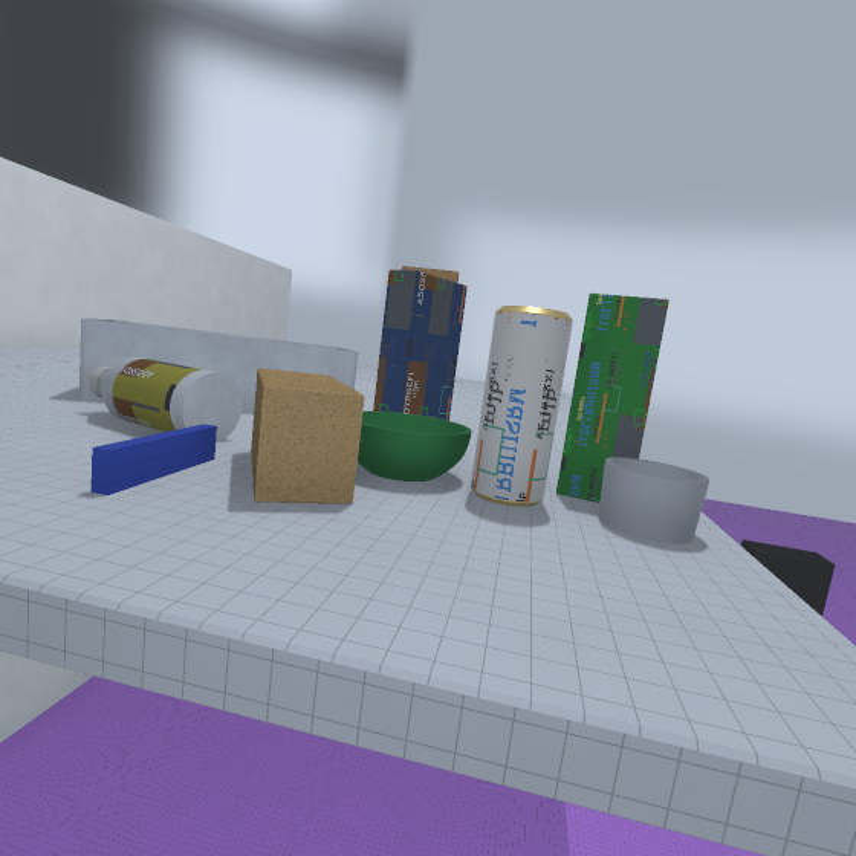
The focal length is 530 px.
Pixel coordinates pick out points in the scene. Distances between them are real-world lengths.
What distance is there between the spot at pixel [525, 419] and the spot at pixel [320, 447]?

13.4 centimetres

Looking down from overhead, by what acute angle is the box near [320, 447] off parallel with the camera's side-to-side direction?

71 deg

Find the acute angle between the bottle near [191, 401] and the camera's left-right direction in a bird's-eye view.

29 deg

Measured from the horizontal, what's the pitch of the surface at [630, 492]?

87 deg

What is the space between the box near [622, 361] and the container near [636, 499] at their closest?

1.0 centimetres

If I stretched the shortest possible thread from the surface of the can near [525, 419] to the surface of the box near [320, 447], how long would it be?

9.1 centimetres

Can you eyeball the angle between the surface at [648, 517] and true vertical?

4 deg

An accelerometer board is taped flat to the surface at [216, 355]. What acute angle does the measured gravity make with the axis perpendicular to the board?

90 deg

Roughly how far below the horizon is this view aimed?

8 deg

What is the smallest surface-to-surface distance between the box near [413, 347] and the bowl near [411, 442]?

5.6 centimetres

